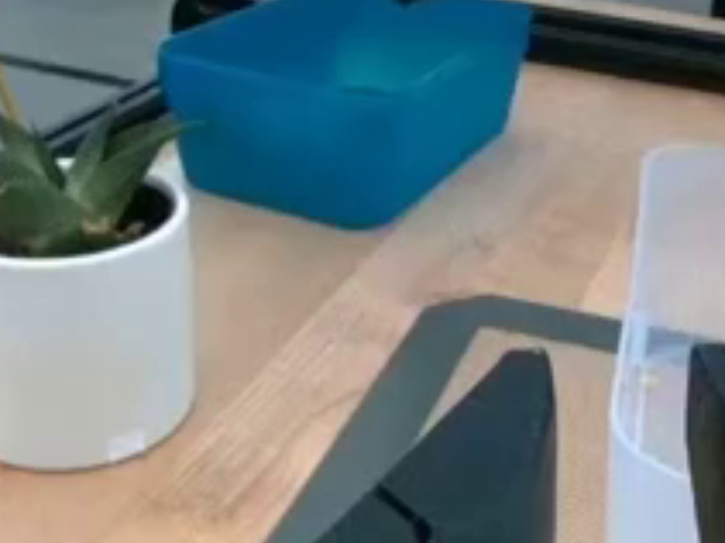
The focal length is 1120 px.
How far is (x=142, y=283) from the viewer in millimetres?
350

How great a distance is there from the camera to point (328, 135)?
50.9cm

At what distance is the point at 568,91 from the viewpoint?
687mm

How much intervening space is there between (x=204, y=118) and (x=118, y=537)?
24.5 centimetres

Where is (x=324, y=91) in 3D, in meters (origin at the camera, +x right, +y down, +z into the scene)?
(-0.015, -0.081, 0.498)

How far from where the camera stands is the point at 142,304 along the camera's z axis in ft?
1.159

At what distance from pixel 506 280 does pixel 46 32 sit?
254.8 cm

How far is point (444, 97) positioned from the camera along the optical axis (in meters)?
0.537

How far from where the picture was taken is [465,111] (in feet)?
1.849

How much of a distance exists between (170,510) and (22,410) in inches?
2.15

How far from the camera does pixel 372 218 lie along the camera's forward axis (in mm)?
521

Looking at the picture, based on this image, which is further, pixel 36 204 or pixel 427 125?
pixel 427 125

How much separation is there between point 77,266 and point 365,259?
179mm

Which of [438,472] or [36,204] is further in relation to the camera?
[36,204]

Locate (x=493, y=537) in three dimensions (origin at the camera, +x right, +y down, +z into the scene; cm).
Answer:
(0.8, 1.6, 6.9)

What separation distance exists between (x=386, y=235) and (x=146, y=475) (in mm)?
184

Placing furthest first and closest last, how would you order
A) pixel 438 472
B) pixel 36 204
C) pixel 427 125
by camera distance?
pixel 427 125, pixel 36 204, pixel 438 472

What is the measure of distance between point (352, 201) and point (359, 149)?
0.082 feet

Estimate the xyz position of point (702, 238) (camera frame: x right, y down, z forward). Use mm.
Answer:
(126, -12, 400)

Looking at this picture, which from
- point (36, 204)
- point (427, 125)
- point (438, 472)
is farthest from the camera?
point (427, 125)

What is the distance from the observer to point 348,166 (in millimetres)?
512

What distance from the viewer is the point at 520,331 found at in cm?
44.0
